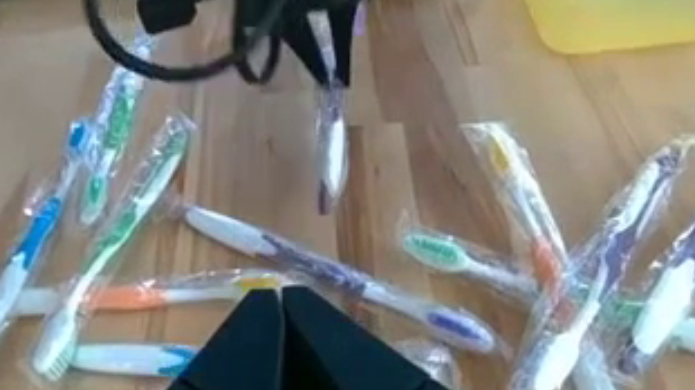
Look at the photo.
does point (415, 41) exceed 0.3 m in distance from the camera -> Yes.
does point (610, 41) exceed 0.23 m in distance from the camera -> Yes.
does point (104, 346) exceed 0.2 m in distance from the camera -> Yes.
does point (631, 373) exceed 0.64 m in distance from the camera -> No.
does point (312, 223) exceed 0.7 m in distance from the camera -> No.
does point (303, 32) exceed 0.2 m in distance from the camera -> Yes.
